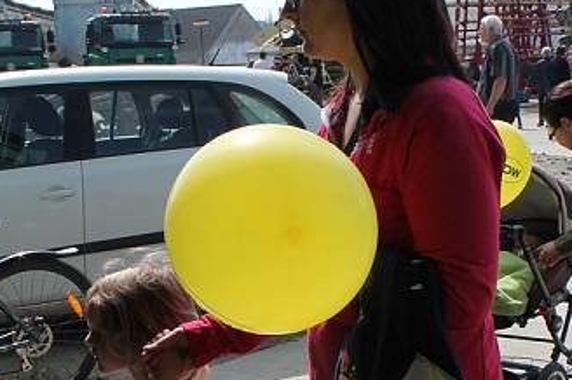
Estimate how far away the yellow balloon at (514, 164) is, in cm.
516.8
